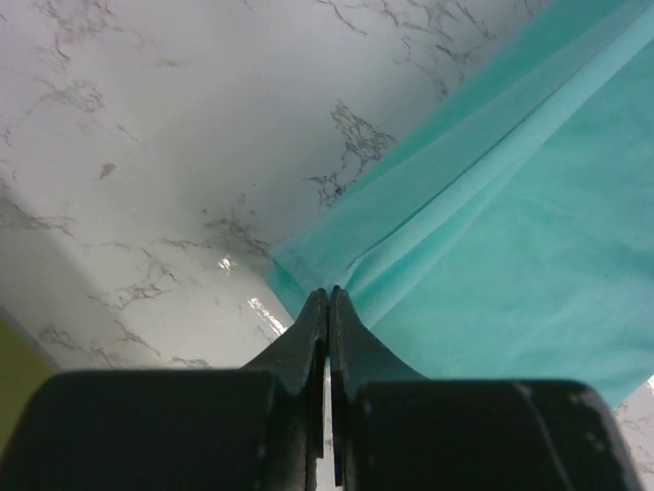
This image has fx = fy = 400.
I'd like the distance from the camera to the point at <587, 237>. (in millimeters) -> It's about 294 millimeters away.
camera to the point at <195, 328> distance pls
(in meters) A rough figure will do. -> I'd say 0.27 meters.
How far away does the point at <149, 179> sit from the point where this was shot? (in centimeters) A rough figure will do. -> About 25 centimeters.
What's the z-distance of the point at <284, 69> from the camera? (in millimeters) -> About 254 millimeters from the camera.
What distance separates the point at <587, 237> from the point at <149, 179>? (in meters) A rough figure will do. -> Around 0.31 meters, point to point.
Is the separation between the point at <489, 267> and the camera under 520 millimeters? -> yes
